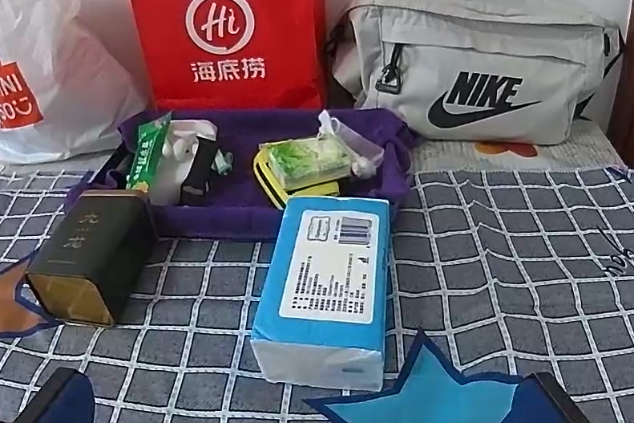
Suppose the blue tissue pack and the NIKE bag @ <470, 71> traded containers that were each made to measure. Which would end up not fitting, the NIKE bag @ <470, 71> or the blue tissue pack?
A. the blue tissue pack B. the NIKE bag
B
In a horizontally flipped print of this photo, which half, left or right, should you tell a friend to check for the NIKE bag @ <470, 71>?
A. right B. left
B
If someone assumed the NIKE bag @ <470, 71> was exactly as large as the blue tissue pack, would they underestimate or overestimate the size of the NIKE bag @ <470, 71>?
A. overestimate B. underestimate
B
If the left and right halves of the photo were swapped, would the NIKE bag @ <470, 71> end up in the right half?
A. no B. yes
A
